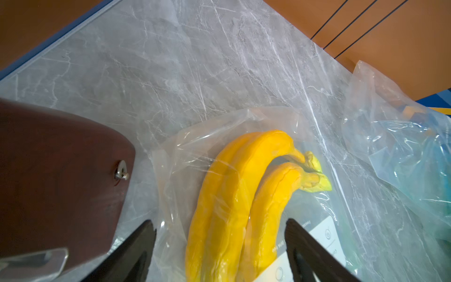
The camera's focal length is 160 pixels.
Input: Which way would a fan aimed from the bagged banana seen at column 243, row 172 at the white label seen at column 326, row 227 push the air, left or right as seen by the camera?
Output: Right.
Input: Sweeping your eyes left to right across the picture, which one do you see second, the white label seen at column 326, row 227 or the bagged banana seen at column 243, row 172?
Output: The white label.
Input: Sweeping your gaze down the frame from its upper edge, which would you notice first, the white label seen at column 326, row 227 or the bagged banana seen at column 243, row 172?
Output: The bagged banana.
